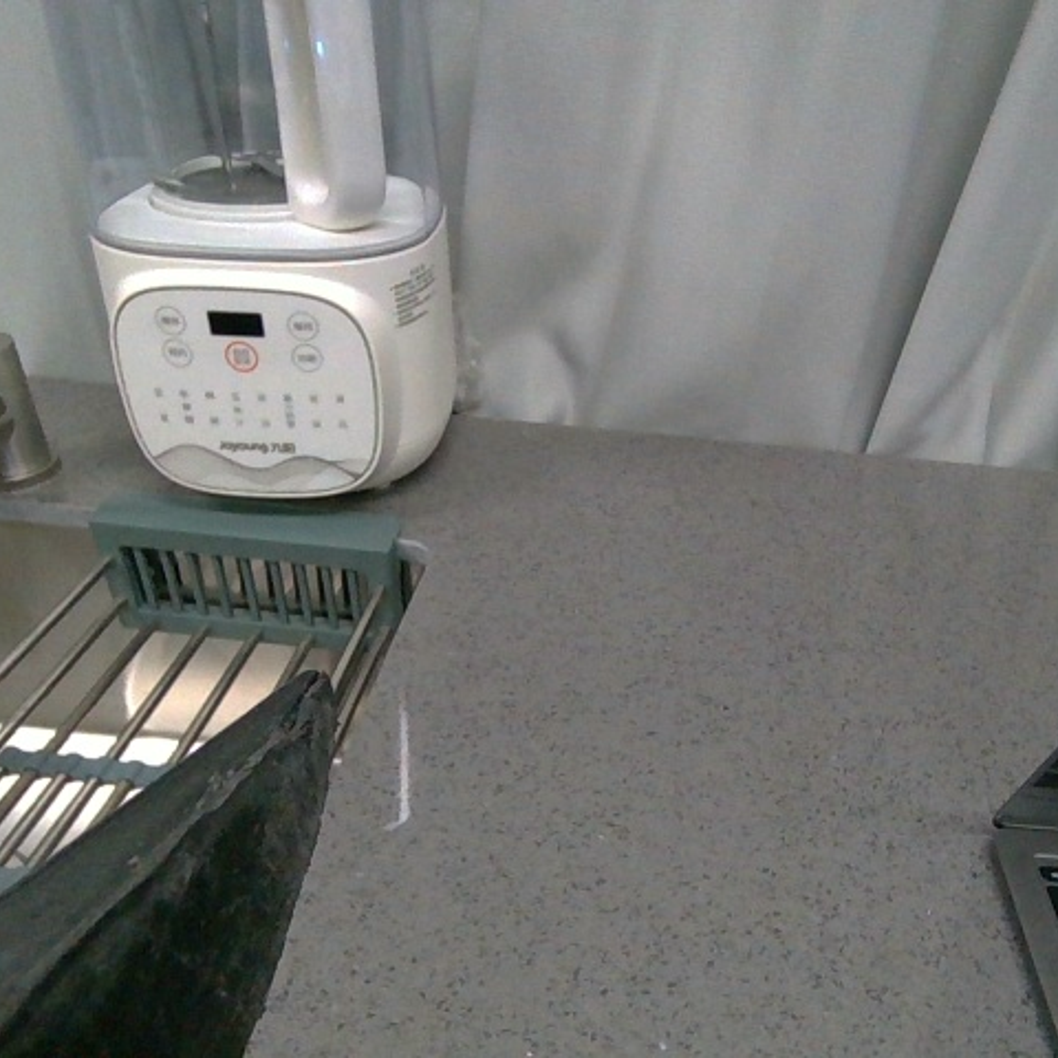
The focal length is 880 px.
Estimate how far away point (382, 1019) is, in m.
0.308
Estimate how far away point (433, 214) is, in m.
0.559
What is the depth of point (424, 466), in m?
0.644
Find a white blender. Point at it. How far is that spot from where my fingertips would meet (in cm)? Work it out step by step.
Where the fingertips would meet: pixel (698, 701), depth: about 10.2 cm
White blender: pixel (270, 241), depth: about 48.6 cm
Forward = object depth - fingertip depth = 48.6 - 10.2 = 38.4 cm
Right of the fingertips: about -19.9 cm
Down from the fingertips: about -18.5 cm
Total distance = sqrt(forward^2 + right^2 + down^2) = sqrt(38.4^2 + (-19.9)^2 + (-18.5)^2) = 47.0 cm
